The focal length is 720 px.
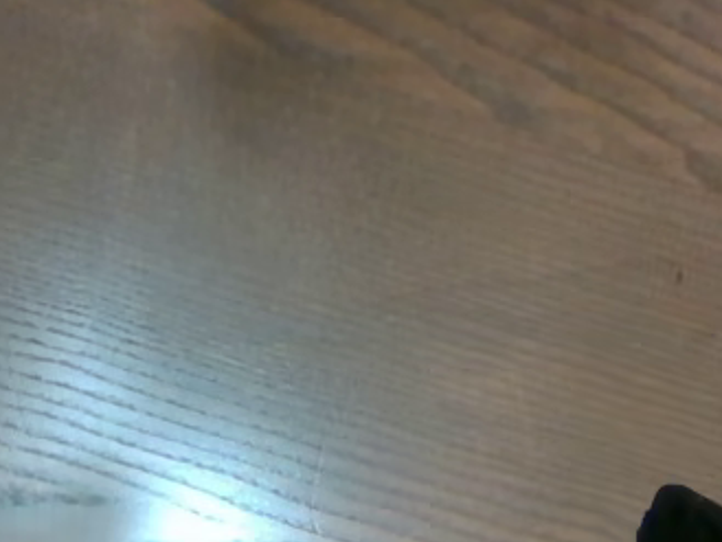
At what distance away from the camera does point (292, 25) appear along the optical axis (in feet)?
0.84

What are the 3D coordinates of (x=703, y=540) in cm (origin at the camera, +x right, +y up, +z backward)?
(3.9, -3.1, -8.5)

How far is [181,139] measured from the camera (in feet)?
0.84

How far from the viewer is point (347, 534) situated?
29.1 cm

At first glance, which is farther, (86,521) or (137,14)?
(86,521)

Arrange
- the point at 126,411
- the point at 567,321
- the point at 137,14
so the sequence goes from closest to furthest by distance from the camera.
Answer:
1. the point at 137,14
2. the point at 126,411
3. the point at 567,321

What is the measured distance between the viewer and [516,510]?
0.987 ft

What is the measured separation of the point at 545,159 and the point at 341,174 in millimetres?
78

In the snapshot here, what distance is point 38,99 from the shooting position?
0.802 ft

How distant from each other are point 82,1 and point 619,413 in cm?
26.1

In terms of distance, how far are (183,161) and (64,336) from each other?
0.08 metres

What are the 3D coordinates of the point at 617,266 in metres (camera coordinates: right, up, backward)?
(0.100, 0.002, -0.290)

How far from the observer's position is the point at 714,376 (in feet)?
1.00

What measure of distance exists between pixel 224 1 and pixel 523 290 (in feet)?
0.51

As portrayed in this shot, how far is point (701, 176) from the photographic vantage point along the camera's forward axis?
289 millimetres

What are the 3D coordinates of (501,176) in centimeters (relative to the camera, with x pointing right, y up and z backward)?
(5.2, 3.6, -27.6)

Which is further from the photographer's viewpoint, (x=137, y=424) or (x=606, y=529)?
(x=606, y=529)

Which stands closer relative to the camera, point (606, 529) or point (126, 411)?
point (126, 411)

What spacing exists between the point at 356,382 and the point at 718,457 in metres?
0.16

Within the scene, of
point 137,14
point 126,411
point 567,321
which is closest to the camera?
point 137,14

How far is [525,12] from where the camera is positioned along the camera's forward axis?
26.8 cm

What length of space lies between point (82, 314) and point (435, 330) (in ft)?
0.44

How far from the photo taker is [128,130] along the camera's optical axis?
25.1 cm
